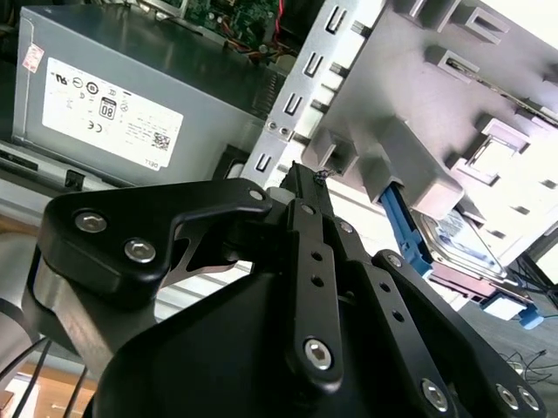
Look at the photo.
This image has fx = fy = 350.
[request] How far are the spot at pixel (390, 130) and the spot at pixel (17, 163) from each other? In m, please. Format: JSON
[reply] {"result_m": 0.310}
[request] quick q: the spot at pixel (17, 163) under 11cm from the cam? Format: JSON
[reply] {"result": false}
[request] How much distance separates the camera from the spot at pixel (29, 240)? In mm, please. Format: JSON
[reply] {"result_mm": 434}
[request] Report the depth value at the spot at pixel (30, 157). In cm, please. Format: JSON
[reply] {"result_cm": 20.9}
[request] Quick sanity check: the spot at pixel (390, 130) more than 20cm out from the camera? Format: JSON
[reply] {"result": true}
